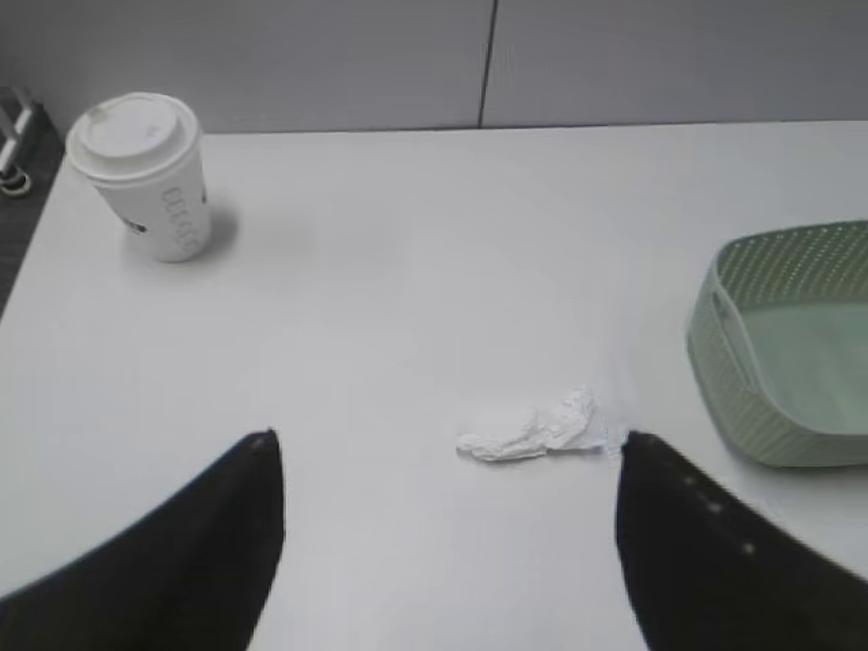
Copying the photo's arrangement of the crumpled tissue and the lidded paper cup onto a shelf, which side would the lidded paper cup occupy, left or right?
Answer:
left
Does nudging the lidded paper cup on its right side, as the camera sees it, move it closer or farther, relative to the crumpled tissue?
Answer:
farther
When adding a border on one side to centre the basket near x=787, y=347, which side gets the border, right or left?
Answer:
right
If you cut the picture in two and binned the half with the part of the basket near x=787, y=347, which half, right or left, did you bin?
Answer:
right
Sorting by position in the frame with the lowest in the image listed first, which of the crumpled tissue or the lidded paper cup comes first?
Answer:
the crumpled tissue
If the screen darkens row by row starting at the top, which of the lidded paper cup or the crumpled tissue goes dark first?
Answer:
the lidded paper cup
